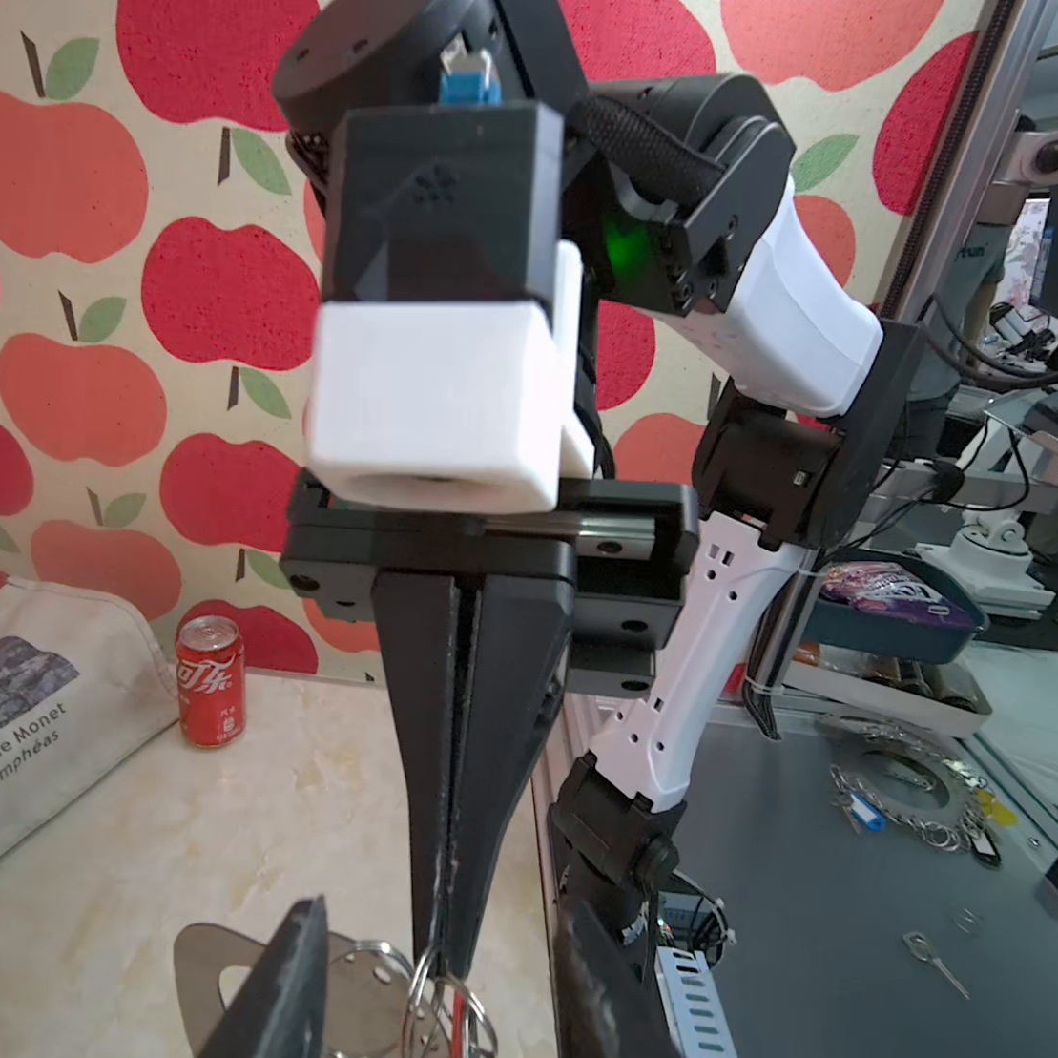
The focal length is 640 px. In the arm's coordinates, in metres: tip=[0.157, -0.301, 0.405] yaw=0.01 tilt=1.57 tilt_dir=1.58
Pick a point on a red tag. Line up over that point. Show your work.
Red tag: at (464, 1041)
Going straight down, the gripper lands: below the image
Error right in the image ≈ 0.009 m
Error up in the image ≈ 0.013 m
Image right, in the arm's axes = (cos(yaw), sin(yaw)) = (cos(0.01), sin(0.01)) = (1.000, 0.010)
Image up, in the arm's axes = (-sin(yaw), cos(yaw)) = (-0.010, 1.000)
Move = error right · image right + error up · image up = 0.009 · (1.000, 0.010) + 0.013 · (-0.010, 1.000) = (0.009, 0.013) m
Goal = tip + move = (0.157, -0.301) + (0.009, 0.013) = (0.166, -0.288) m
Length of the move = √(0.009² + 0.013²) = 0.016 m
Lined up already (within 0.02 m)? 0.016 < 0.02, so yes
